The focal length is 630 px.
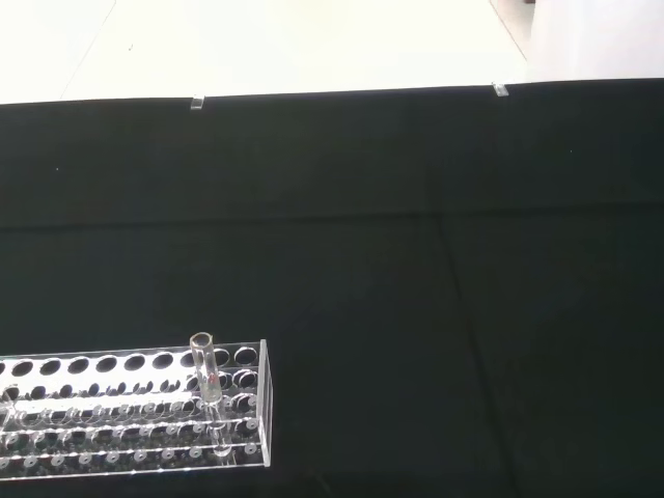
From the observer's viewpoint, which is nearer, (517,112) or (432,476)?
(432,476)

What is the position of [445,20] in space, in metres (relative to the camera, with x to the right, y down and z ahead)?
(0.496, -1.036, 2.872)

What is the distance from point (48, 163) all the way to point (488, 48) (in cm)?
215.5

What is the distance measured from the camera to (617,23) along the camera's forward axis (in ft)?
4.43

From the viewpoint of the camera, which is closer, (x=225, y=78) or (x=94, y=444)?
(x=94, y=444)

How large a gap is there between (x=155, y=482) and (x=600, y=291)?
491 mm

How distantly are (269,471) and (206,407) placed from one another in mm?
83

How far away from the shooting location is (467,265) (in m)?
0.73

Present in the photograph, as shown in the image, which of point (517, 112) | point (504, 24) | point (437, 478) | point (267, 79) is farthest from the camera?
point (504, 24)

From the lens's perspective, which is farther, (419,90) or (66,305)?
(419,90)

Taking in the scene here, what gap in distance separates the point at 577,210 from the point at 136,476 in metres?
0.59

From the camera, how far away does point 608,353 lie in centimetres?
63.1

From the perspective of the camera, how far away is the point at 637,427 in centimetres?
56.7

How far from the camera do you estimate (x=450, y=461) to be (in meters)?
0.55

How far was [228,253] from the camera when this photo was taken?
2.457 feet

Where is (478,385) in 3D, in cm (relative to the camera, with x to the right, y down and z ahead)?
(13.6, 12.9, 60.4)

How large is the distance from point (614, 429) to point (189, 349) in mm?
382

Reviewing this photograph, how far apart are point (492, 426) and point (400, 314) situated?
0.15 meters

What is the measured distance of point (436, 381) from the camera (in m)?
0.61

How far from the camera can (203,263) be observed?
0.74 m

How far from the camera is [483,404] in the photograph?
0.59 m

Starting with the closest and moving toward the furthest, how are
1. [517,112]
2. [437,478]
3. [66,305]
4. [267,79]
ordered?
[437,478]
[66,305]
[517,112]
[267,79]

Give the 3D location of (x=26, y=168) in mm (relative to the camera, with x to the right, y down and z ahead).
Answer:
(-429, -113, 889)
